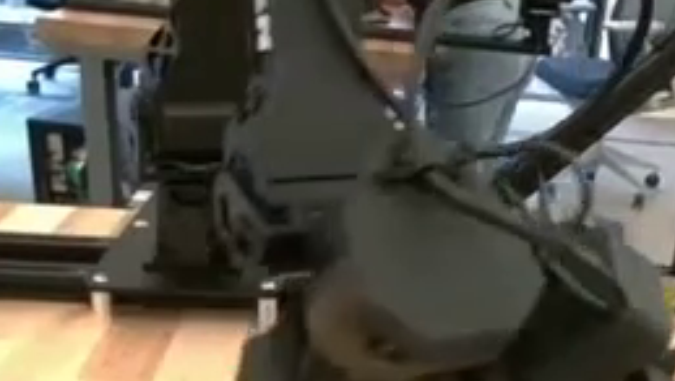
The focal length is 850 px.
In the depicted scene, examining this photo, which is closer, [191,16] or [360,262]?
[360,262]

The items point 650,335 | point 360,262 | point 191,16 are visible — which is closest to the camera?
point 360,262

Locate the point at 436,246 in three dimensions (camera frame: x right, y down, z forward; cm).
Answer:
(3.1, 1.7, 25.7)

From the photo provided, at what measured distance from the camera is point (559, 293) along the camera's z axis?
289 mm

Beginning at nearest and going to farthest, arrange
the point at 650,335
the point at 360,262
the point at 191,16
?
the point at 360,262
the point at 650,335
the point at 191,16

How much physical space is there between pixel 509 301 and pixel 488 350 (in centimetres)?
1.7

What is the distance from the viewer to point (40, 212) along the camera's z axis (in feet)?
2.52

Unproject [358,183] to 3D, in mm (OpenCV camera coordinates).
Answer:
(7, -2, 267)

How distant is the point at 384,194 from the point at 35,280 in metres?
0.41

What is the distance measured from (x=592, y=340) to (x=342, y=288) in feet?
0.33

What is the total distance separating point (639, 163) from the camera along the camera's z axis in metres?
3.59

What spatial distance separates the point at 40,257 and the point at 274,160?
1.271 ft

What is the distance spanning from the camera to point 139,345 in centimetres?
54.6

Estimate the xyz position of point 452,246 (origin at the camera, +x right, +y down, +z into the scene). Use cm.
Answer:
(3.6, 1.7, 25.9)

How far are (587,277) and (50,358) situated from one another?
1.179 feet

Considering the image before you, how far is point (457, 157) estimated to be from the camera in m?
0.28

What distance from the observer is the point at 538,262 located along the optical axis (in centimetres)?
27.2

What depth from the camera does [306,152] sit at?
322 millimetres

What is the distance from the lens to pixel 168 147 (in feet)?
1.82

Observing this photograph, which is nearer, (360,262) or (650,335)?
(360,262)

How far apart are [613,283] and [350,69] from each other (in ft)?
0.42

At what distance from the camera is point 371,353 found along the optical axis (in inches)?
10.36
